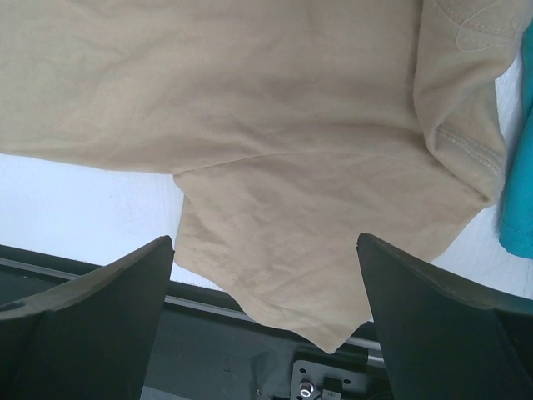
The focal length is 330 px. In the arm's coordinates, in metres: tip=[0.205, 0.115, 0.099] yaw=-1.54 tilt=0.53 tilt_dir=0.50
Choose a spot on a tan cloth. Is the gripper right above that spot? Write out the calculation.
Tan cloth: at (310, 124)
Where the gripper would land: (296, 174)
Gap right in the image ≈ 0.009 m
Gap up in the image ≈ 0.037 m
Image right, in the arm's axes = (cos(yaw), sin(yaw)) = (cos(-1.54), sin(-1.54)) = (0.031, -1.000)
Image up, in the arm's axes = (-sin(yaw), cos(yaw)) = (1.000, 0.031)
Move = gap right · image right + gap up · image up = 0.009 · (0.031, -1.000) + 0.037 · (1.000, 0.031) = (0.037, -0.008) m
Target = tip + move = (0.205, 0.115) + (0.037, -0.008) = (0.242, 0.107) m
Length of the move = √(0.037² + (-0.008)²) = 0.038 m
Lined up (within 0.02 m)? 0.038 ≥ 0.02, so no
